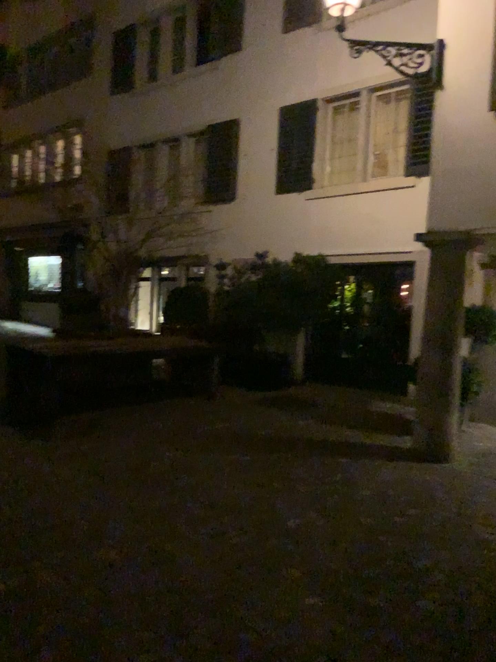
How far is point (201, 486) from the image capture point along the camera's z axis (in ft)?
13.9

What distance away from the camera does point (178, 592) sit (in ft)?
8.92

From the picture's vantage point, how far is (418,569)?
3141 mm

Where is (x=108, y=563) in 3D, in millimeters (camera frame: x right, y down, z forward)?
(-744, 1288, 2930)

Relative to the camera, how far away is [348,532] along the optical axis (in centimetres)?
358

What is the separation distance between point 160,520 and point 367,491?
1.72 metres

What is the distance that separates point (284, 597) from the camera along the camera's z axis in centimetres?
278

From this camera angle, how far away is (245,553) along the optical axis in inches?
127

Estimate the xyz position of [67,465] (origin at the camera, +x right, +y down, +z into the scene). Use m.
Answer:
(-1.46, 1.15, 4.42)

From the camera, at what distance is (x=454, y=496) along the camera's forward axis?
4367 millimetres

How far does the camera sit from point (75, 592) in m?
2.63

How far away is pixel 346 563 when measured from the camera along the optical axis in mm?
3164

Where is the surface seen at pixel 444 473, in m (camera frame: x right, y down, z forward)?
(1.80, 1.36, 4.98)

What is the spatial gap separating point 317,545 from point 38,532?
1.68m
